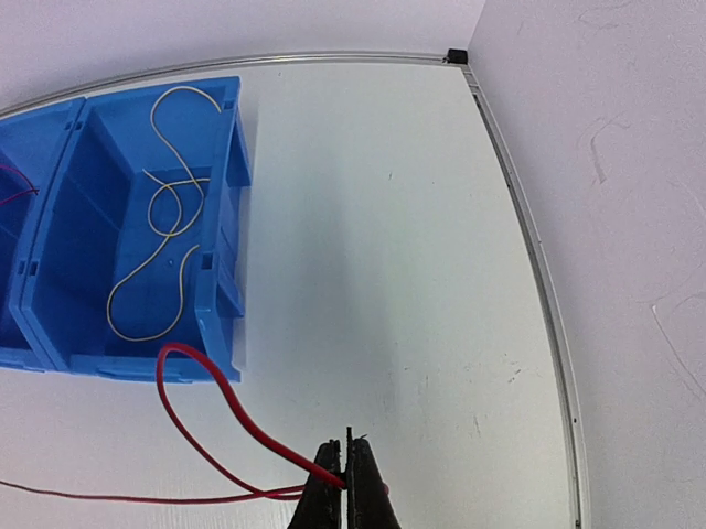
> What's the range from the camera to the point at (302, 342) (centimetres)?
It's 31.8 centimetres away.
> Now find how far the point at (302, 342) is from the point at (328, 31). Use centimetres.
Roughly 41.9 centimetres.
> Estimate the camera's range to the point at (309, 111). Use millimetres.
The point at (309, 111) sits about 419 millimetres away.
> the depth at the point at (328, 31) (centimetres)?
Looks like 46.2 centimetres.
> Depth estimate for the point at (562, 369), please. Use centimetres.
Roughly 33.8 centimetres from the viewpoint.
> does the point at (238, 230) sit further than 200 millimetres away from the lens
yes
